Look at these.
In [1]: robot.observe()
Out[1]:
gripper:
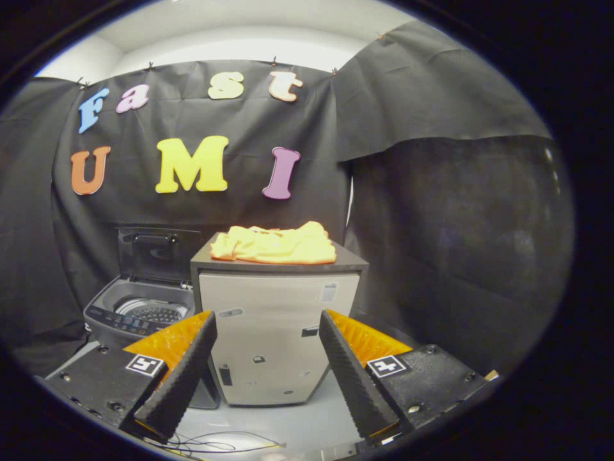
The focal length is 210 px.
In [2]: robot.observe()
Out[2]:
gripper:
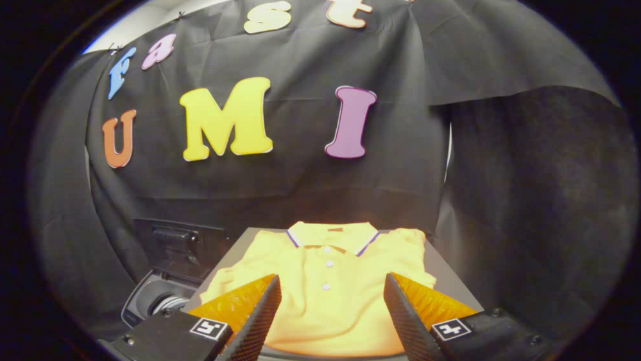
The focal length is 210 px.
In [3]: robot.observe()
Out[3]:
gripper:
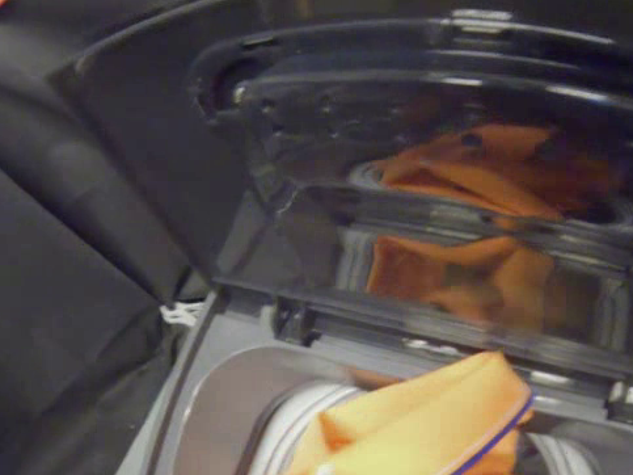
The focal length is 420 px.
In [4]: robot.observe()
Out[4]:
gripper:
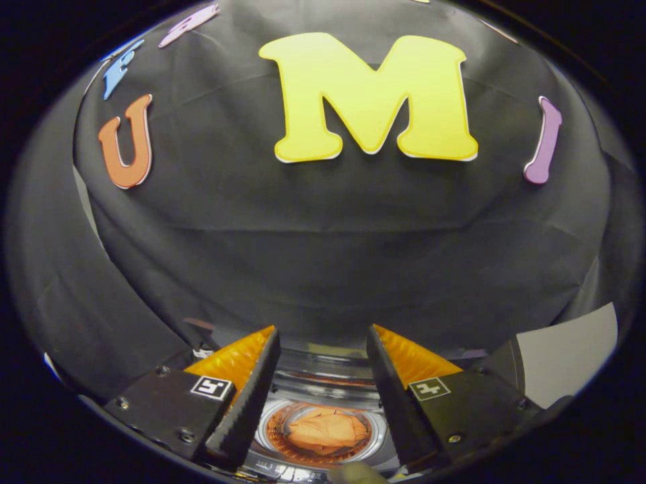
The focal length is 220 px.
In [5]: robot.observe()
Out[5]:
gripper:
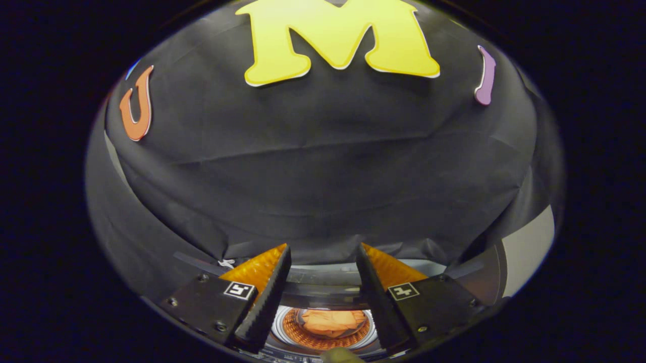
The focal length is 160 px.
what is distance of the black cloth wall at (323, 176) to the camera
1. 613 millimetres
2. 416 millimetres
2.
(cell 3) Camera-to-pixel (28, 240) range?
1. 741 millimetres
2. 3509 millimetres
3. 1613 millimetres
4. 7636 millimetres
1.
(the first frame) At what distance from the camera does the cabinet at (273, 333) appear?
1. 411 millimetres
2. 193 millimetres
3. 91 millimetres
1.
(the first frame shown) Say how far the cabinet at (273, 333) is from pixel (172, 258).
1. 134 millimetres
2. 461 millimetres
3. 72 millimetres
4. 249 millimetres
2.
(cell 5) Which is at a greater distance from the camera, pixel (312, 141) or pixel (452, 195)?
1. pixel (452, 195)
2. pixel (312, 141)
1.
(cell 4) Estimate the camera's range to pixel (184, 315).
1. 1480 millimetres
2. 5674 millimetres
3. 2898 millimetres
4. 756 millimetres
4.
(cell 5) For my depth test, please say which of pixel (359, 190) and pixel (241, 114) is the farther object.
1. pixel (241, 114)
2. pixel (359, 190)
2.
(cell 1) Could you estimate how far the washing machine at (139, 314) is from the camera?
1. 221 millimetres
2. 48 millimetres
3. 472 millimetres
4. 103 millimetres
3.
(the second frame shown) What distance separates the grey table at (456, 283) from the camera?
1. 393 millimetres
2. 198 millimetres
2.
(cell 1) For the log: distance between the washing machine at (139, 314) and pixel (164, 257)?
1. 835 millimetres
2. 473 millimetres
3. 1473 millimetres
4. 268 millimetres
4.
